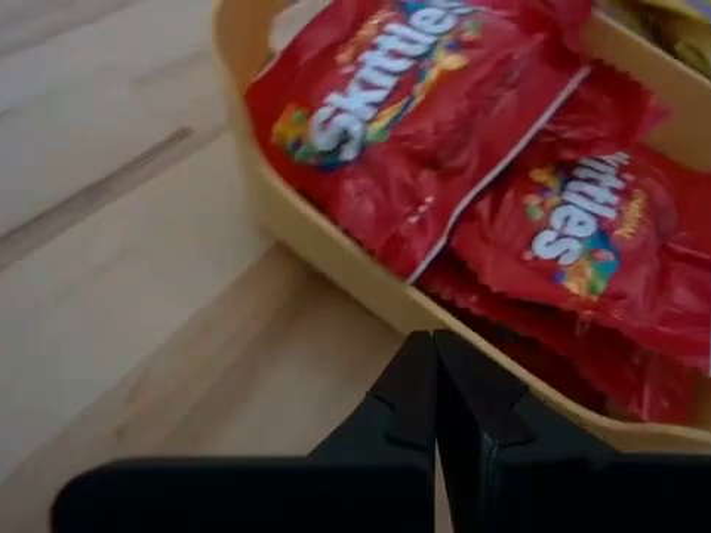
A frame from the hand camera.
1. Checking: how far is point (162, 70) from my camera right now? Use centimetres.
17.7 centimetres
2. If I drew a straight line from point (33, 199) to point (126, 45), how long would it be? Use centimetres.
7.3 centimetres
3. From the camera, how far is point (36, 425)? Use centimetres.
11.3 centimetres
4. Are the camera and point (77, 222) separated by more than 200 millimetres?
no
